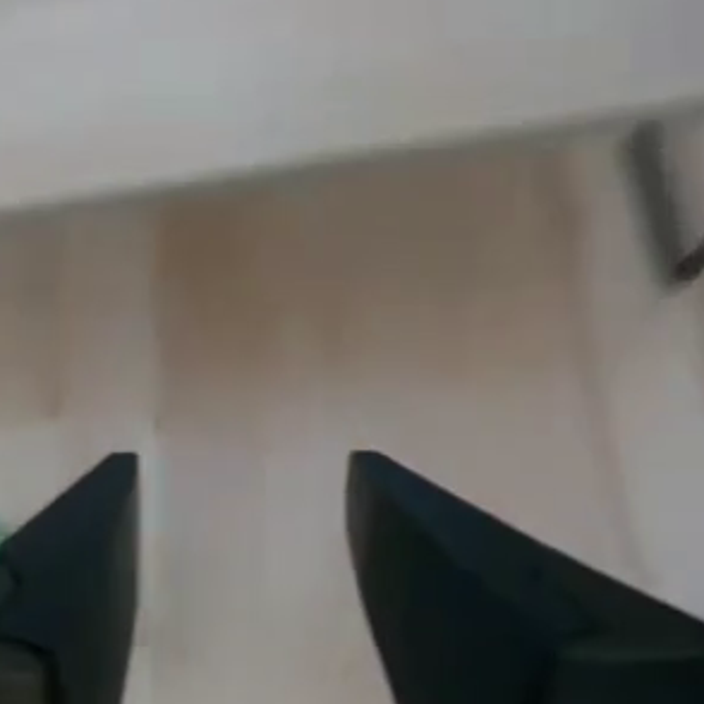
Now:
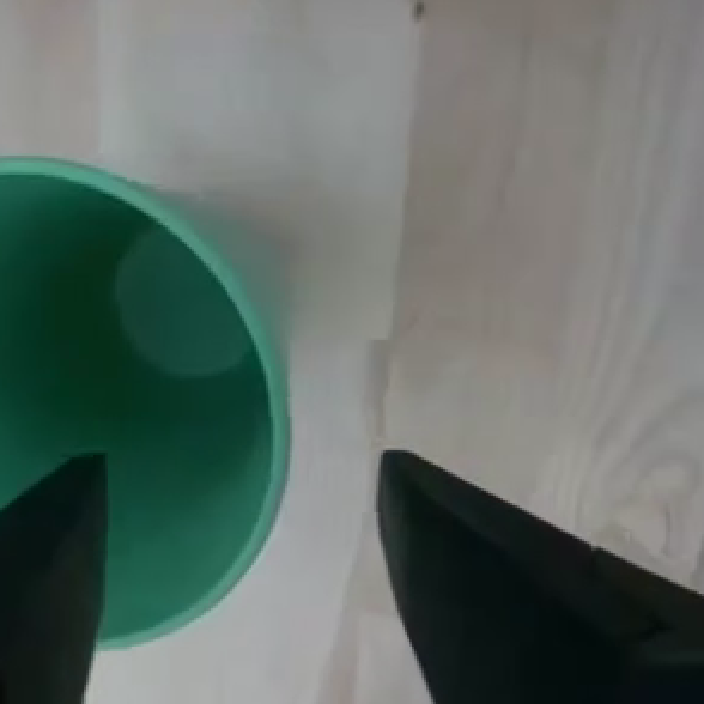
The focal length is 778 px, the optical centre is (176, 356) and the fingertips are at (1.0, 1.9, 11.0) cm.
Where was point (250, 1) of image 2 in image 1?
[61, 426]
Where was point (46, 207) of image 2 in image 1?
out of view
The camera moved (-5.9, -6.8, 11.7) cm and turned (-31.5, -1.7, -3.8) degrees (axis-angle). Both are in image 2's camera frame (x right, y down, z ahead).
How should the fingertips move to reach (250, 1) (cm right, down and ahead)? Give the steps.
In image 1: (61, 426)
Lens distortion: small
Corrected for the turn = (61, 426) rotated by (31.5, 1.7, 3.8) degrees = (84, -37)
Parallax in x = 84 − 250 = -166 px
Pixels from centre = 84 − 176 = -92 px
Depth = (focal length × move right − pixels from centre × move ahead) ÷ parallax = (778 × (-5.9) − (-92) × 11.7) ÷ (-166) = (-4590.2 − (-1076.4)) ÷ (-166) = -3513.8 ÷ (-166) = 21.2 cm
Right of the camera = (x − centre x) × depth ÷ focal length = (250 − 176) × 21.2 ÷ 778 = 2.0 cm
Down from the camera = (y − centre y) × depth ÷ focal length = (1 − 356) × 21.2 ÷ 778 = -9.7 cm
From the fingertips = (right, down, depth) − fingertips = (2.0, -9.7, 21.2) − (1.0, 1.9, 11.0) = (1.0, -11.6, 10.2) cm
If I closed now, would that point be between the fingertips? no
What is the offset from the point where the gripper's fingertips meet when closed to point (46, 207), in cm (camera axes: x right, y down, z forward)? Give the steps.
In image 1: out of view, so can't triangulate
Depth by eye ≈ 16.3 cm
Right of the camera = (x − centre x) × depth ÷ focal length = (46 − 176) × 16.3 ÷ 778 = -2.7 cm
Down from the camera = (y − centre y) × depth ÷ focal length = (207 − 356) × 16.3 ÷ 778 = -3.1 cm
From the fingertips = (right, down, depth) − fingertips = (-2.7, -3.1, 16.3) − (1.0, 1.9, 11.0) = (-3.7, -5.0, 5.3) cm
If I closed now, would that point be between the fingertips? no
